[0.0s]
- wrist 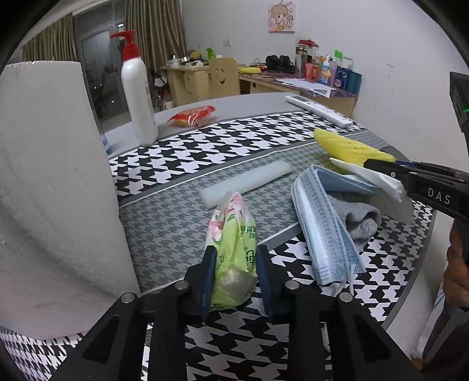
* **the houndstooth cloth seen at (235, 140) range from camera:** 258 mm
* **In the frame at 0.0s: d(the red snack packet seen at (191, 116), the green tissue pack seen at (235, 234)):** 258 mm
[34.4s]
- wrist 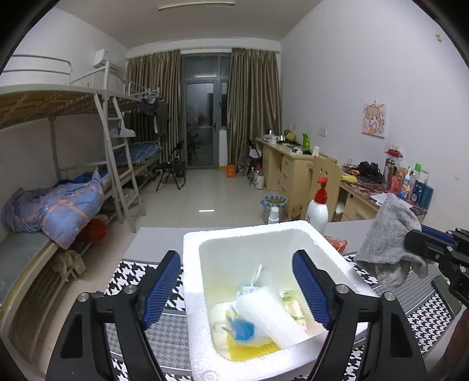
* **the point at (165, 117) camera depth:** 3055 mm
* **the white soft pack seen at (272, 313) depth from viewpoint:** 185 mm
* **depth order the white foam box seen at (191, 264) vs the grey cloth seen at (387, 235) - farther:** The white foam box
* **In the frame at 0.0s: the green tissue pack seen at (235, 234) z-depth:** 109 mm
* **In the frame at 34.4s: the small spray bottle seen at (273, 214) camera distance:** 369 mm
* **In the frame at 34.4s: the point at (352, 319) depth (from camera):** 50 mm
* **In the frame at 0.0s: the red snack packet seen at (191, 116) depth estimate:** 284 mm
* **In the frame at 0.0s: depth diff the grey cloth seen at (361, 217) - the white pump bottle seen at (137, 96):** -80 mm
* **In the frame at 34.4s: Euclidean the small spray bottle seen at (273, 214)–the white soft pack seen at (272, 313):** 218 mm
